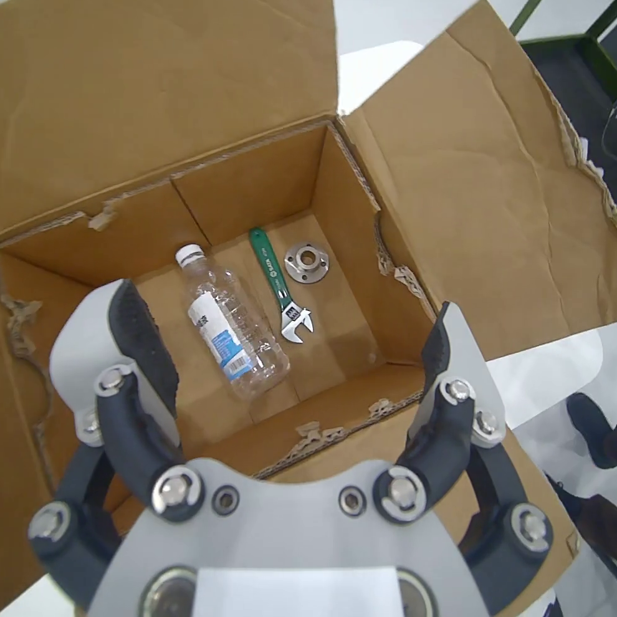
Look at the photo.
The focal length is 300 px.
If I poke the cardboard box at pixel (101, 122) on its right side, will it slide toward the centre of the photo?
Answer:
no
Once the photo is flipped left to right, which side of the frame holds the cardboard box at pixel (101, 122), right or left?
Answer:
right
